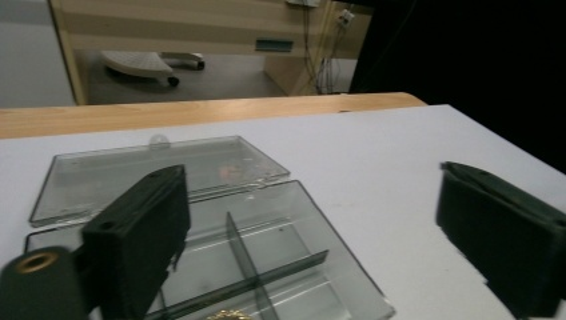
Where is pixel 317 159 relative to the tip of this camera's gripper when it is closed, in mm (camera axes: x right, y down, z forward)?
(32, -9, 244)

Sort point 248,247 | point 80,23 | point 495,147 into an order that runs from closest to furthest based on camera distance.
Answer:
point 248,247 → point 495,147 → point 80,23

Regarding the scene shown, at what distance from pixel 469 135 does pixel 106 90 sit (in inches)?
65.79

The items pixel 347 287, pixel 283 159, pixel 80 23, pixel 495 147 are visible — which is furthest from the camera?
pixel 80 23

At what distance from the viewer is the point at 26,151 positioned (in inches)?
10.73

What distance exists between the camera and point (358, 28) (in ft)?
5.174

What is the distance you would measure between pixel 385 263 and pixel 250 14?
4.387 ft

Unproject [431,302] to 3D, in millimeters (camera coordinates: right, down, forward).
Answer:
(120, 115, 233)

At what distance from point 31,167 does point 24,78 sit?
1194 millimetres

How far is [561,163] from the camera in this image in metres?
0.788

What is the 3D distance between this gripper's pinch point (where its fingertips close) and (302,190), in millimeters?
128

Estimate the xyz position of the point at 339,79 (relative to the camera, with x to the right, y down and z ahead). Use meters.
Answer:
(0.357, -0.512, 1.830)

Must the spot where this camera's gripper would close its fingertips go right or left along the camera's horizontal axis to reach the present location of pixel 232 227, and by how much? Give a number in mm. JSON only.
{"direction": "left", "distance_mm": 48}

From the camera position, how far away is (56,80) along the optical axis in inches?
45.46

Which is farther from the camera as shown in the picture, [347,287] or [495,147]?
[495,147]

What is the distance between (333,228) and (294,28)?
1425mm

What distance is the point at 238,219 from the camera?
0.240 metres

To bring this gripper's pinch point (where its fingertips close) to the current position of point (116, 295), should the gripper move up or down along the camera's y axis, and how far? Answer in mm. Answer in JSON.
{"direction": "down", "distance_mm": 21}

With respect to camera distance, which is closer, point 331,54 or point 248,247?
point 248,247

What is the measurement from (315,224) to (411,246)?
0.368 ft

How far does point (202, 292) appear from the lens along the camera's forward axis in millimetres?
198

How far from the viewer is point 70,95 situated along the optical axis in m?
1.207

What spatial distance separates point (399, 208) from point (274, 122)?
20.0cm

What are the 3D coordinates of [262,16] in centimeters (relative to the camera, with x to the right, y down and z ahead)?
(-9.8, -67.3, 135.1)

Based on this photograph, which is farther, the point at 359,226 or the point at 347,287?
the point at 359,226

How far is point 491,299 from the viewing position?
0.808ft

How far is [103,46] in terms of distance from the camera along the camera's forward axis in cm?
117.3
